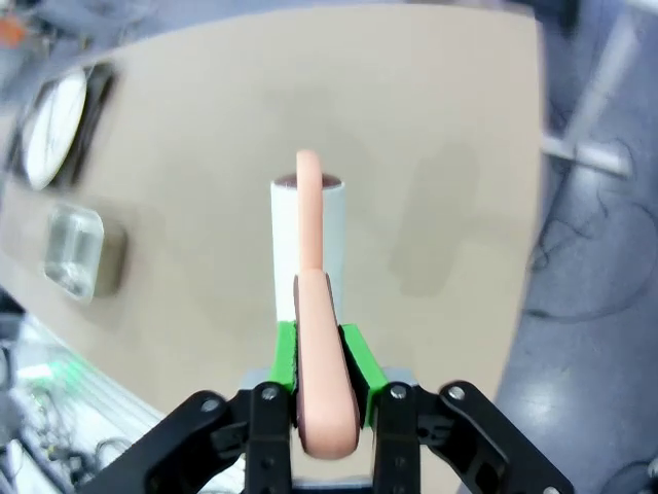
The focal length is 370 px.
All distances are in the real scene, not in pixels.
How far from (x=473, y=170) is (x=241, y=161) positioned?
276 mm

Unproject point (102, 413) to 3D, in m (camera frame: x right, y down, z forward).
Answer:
(-0.522, 0.364, 0.685)

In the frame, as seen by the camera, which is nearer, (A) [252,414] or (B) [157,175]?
(A) [252,414]

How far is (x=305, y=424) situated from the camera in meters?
0.10

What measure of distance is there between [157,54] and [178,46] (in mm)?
52

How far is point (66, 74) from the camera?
647 mm

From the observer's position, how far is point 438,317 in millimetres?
352

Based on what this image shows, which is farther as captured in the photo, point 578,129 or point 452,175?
point 578,129

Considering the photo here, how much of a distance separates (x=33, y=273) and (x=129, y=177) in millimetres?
362

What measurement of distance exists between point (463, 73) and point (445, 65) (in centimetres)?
2.3

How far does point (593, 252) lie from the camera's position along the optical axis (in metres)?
0.98

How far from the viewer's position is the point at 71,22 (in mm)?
1531

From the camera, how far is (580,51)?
3.367 feet

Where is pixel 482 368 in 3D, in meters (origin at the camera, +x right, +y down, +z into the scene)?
(0.148, 0.112, 0.331)

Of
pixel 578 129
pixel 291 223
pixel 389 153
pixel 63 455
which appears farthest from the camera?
pixel 578 129

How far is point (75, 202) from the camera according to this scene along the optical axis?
1.874ft

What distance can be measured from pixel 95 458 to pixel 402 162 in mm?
931

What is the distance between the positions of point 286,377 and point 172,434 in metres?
0.04

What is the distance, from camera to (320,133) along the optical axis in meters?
0.41

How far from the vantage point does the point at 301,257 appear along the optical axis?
0.574 ft

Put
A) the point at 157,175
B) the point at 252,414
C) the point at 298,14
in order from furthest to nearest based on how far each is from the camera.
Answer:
the point at 157,175, the point at 298,14, the point at 252,414

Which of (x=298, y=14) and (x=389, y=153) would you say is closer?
(x=389, y=153)

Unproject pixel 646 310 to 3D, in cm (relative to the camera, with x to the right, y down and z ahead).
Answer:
(102.6, 18.3, 88.8)
